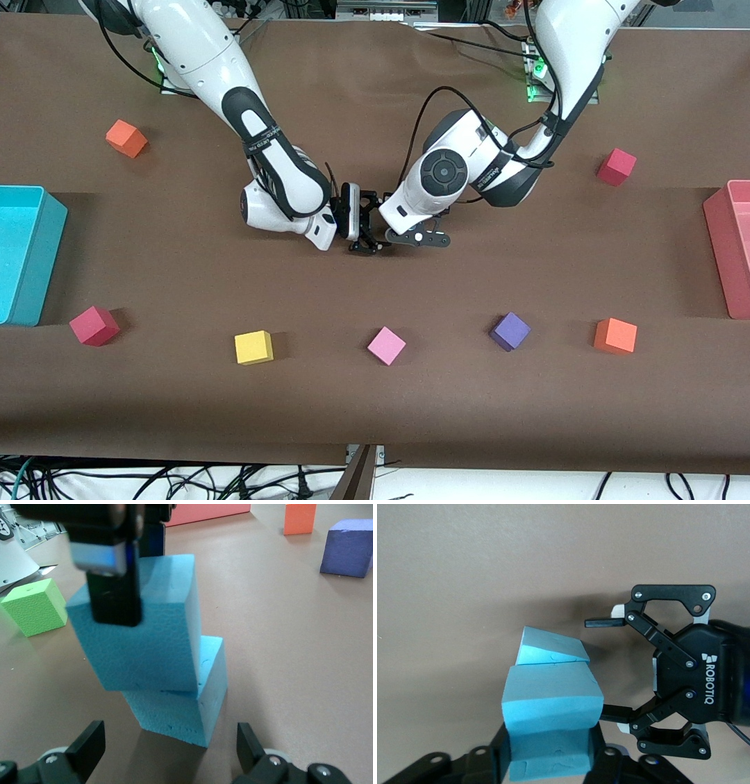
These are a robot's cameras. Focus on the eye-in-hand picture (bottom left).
<question>In a straight line, how far is the purple cube at (346, 547) from the fingertips? No need to be exact. Reply in plain English.</question>
<answer>Looks like 0.33 metres.</answer>
<question>distance left right from fingers to the lime-green cube at (32, 606)? No need to be exact. Reply in plain English.</question>
<answer>0.21 metres to the left.</answer>
<question>Along the gripper's pointing direction, would the lime-green cube at (32, 606) lie beyond a 0.3 metres advance? True or false?</question>
<answer>false</answer>
